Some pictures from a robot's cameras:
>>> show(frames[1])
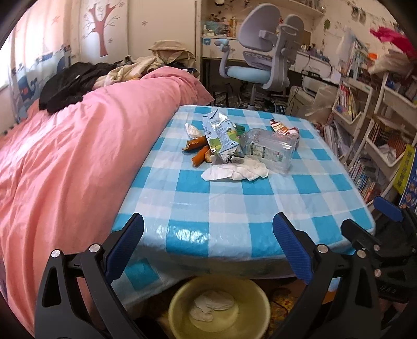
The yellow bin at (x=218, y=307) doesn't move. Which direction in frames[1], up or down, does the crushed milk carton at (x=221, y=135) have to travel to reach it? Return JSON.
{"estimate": "down"}
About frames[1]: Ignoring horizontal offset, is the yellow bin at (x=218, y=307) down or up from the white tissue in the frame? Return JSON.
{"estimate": "down"}
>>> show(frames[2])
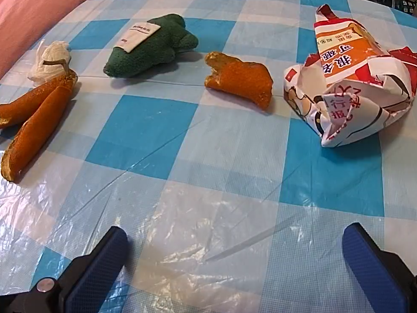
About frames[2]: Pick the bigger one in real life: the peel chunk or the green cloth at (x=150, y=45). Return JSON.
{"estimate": "green cloth"}
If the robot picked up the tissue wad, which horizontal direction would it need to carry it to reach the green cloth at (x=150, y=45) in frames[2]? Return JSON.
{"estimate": "right"}
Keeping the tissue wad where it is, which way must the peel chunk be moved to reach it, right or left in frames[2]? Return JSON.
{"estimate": "left"}
